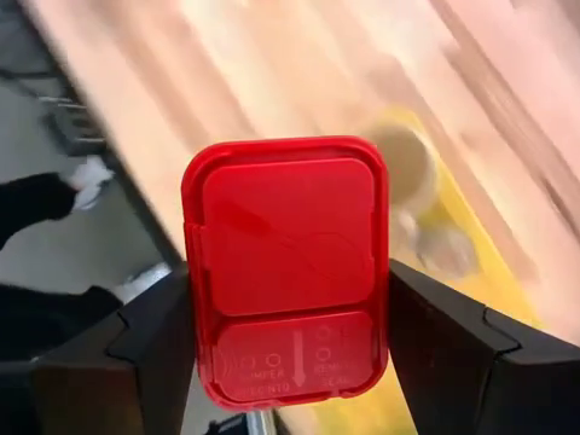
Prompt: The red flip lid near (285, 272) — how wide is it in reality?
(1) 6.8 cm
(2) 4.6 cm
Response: (2) 4.6 cm

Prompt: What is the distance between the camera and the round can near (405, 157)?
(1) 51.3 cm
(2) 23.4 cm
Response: (2) 23.4 cm

